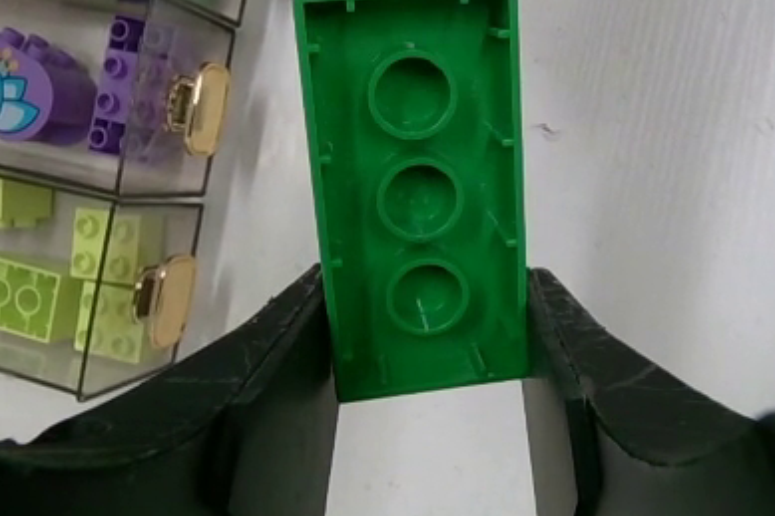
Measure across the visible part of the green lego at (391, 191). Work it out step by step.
Physical size ≈ 3.2 cm
Opposite edges: (316, 197), (522, 183)
Apparent size = √((522 - 316)² + (197 - 183)²) = 206 px
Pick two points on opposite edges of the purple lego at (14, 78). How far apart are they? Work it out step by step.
Physical size ≈ 4.8 cm
Opposite edges: (2, 139), (24, 35)
Apparent size = √((24 - 2)² + (139 - 35)²) = 106 px
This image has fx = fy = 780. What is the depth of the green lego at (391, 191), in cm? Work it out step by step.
Distance = focal length · physical size / apparent size = 780 · 3.2 / 206 = 12.1 cm
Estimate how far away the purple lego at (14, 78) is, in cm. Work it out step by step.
Distance = focal length · physical size / apparent size = 780 · 4.8 / 106 = 35.3 cm
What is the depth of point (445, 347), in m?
0.12
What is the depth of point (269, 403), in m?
0.09
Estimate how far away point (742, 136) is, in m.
0.31
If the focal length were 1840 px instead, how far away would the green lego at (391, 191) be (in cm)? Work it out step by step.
Distance = focal length · physical size / apparent size = 1840 · 3.2 / 206 = 28.6 cm
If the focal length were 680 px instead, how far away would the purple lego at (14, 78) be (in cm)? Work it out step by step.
Distance = focal length · physical size / apparent size = 680 · 4.8 / 106 = 30.8 cm
